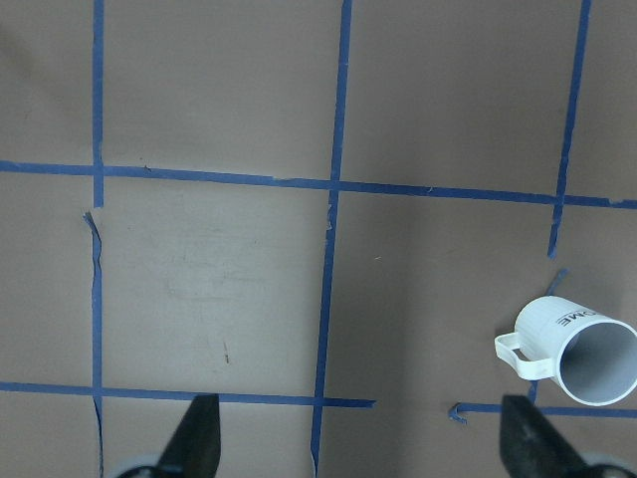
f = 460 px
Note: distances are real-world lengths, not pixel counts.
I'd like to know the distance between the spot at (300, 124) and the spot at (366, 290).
around 7.4 in
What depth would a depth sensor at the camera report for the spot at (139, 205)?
around 18.8 in
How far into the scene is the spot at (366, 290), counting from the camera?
around 19.7 in
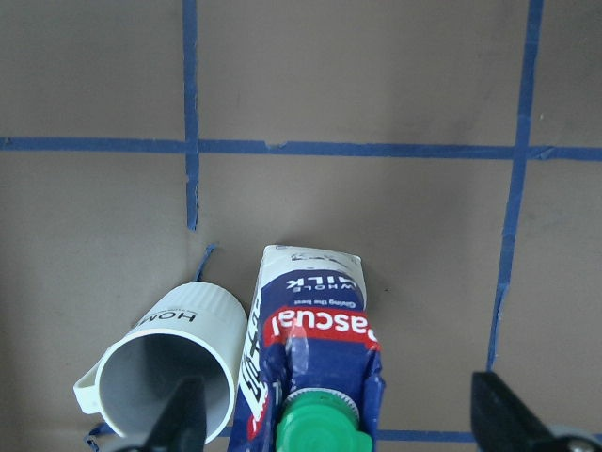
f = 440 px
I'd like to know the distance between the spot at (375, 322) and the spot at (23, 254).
around 11.2 in
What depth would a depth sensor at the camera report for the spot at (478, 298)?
around 13.7 in
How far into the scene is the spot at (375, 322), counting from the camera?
around 13.9 in
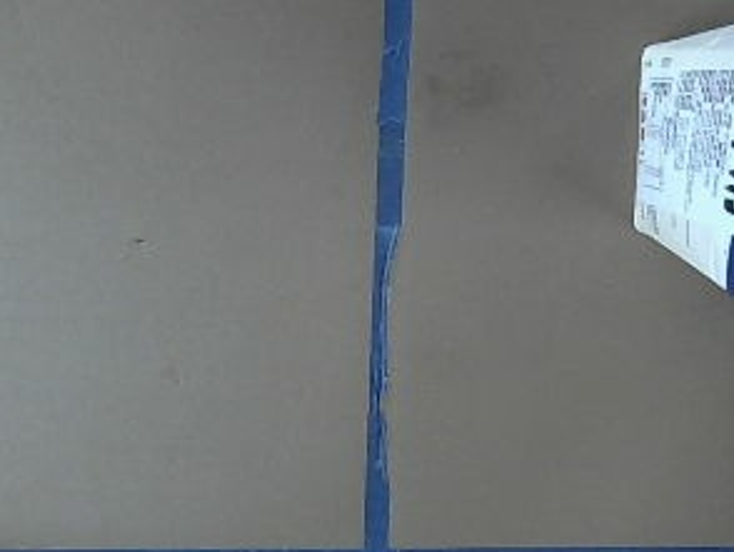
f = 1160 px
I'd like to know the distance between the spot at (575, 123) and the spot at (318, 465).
around 6.6 in
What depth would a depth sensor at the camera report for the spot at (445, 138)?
around 17.2 in
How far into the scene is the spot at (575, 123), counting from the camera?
around 17.1 in
